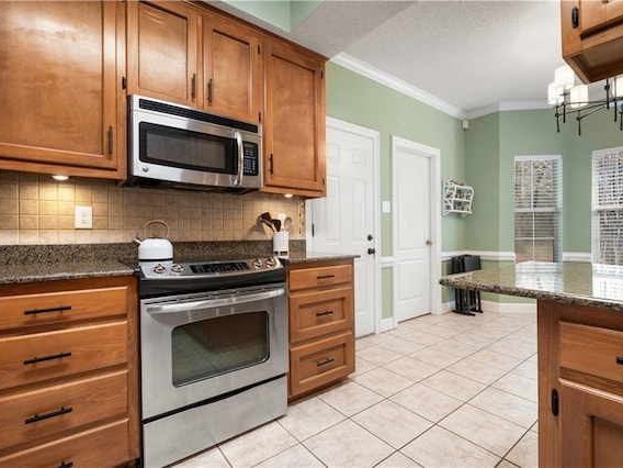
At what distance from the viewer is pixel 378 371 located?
250 cm

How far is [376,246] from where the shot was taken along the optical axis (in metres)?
3.39

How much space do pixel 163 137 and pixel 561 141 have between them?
489 centimetres

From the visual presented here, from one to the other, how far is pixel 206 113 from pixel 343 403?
198 centimetres

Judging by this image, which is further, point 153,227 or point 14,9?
point 153,227

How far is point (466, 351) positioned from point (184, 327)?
2.55m

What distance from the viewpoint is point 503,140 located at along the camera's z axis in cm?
439

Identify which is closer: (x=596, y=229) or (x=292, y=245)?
(x=292, y=245)

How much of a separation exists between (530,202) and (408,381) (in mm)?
3423

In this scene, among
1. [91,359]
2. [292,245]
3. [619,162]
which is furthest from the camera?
[619,162]

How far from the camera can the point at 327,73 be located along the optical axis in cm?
300

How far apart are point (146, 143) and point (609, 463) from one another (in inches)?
85.4

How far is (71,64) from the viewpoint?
153cm

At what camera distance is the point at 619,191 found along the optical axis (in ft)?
12.7

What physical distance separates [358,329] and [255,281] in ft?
5.95

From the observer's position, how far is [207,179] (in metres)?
1.87

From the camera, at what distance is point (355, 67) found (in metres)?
3.25

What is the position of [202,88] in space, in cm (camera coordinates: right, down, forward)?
(-66, -88, 190)

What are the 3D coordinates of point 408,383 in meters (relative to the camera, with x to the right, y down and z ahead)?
(0.70, 1.08, 2.30)

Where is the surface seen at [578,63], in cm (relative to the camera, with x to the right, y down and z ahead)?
(98, -63, 117)

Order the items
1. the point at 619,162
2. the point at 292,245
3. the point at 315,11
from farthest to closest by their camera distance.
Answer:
the point at 619,162
the point at 292,245
the point at 315,11

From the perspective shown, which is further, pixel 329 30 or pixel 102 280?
pixel 329 30

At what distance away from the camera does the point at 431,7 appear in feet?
8.09
